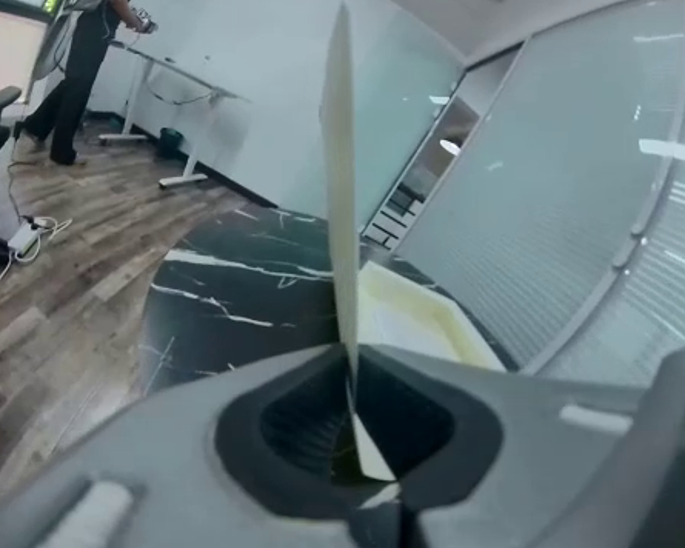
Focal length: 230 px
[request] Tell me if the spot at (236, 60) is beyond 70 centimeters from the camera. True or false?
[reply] True
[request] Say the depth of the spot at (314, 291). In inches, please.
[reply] Its depth is about 14 inches.
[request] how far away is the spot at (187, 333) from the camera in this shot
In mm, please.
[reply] 184 millimeters from the camera.
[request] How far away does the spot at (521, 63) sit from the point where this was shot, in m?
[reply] The camera is 0.86 meters from the spot at (521, 63).
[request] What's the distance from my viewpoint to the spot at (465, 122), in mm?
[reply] It's 1993 millimeters away.
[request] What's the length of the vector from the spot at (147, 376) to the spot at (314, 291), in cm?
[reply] Roughly 23 centimeters in a straight line.
